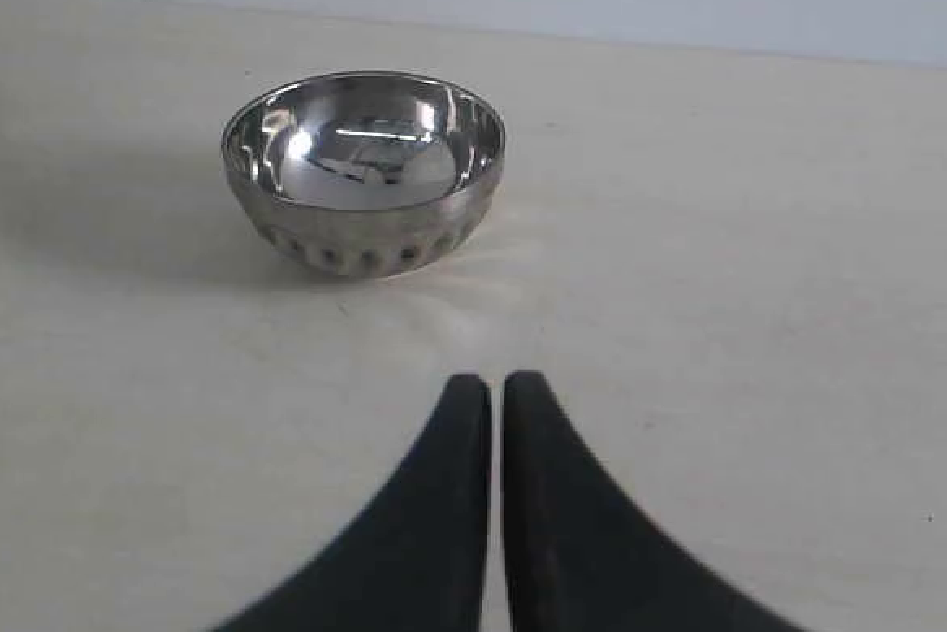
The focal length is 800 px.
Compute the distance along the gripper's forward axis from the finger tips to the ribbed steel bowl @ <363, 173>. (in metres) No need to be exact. 0.31 m.
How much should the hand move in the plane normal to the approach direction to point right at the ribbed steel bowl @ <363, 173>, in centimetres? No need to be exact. You'd move 7 cm to the left and 6 cm down.
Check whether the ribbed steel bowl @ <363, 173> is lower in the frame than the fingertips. No.
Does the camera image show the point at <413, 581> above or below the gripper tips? The point at <413, 581> appears below the gripper tips in the camera image.
